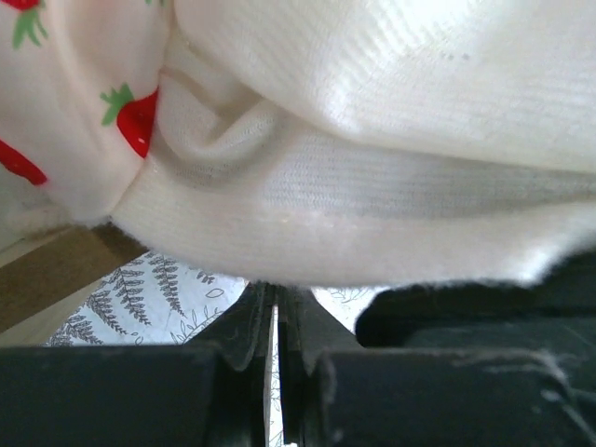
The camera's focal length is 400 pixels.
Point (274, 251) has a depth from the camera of 2.4 inches.
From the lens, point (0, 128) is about 2.3 inches away.
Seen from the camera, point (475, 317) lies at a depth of 2.2 inches.
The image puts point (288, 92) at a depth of 2.2 inches.
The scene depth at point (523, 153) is 2.1 inches.
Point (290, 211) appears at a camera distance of 2.4 inches.
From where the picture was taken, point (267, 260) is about 2.5 inches away.
